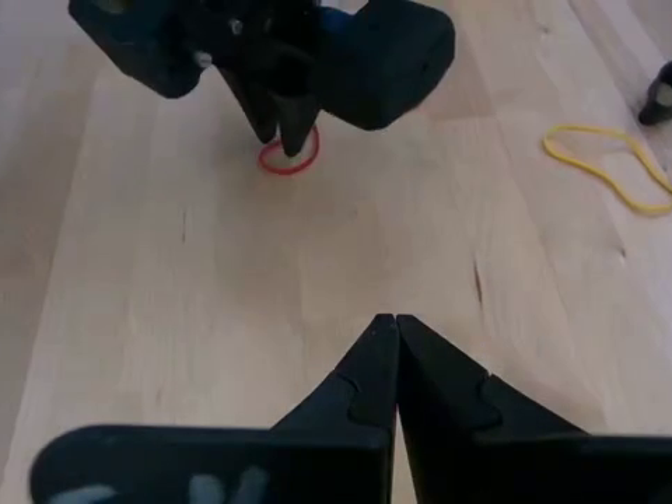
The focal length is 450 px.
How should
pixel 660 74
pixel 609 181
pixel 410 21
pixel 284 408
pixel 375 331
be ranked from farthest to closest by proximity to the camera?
pixel 660 74, pixel 609 181, pixel 284 408, pixel 410 21, pixel 375 331

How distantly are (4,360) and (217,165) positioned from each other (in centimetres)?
15.8

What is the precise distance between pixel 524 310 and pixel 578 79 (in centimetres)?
19.6

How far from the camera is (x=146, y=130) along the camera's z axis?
0.31 metres

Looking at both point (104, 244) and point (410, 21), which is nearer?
point (410, 21)

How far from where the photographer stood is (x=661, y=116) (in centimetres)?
29.8

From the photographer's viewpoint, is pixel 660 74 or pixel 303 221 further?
pixel 660 74

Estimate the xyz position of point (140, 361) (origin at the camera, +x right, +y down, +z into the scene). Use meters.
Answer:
(-0.100, 0.056, 0.230)

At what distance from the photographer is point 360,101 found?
18.6 cm

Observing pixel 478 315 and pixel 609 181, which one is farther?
pixel 609 181

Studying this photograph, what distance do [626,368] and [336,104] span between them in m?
0.19

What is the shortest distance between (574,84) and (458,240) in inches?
6.49

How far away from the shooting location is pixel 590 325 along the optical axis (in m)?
0.24

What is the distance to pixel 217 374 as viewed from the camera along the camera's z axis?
0.743 ft

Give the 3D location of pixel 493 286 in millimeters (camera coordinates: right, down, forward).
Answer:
(86, 19, 248)

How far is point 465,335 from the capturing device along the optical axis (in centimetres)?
23.4

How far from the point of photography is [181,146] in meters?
0.30

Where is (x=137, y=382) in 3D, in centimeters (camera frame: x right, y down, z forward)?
(-9.9, 6.5, 22.5)

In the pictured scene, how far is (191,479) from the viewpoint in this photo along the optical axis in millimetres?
36

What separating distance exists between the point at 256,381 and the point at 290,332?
30 mm

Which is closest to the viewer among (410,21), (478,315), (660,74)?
(410,21)

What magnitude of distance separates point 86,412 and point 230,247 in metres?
0.11

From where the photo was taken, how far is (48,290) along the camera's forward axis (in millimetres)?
250
